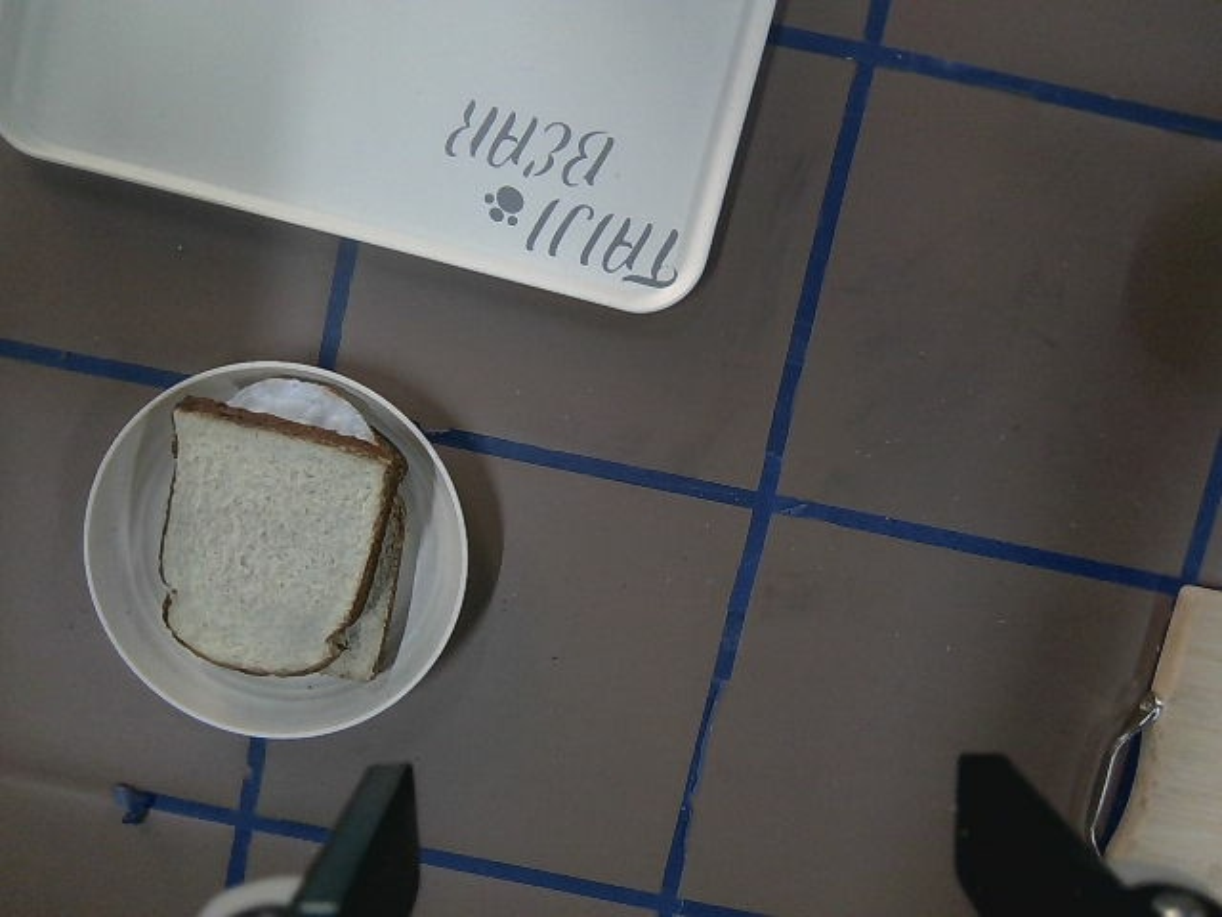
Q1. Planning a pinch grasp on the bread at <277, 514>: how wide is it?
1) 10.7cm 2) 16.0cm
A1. 1

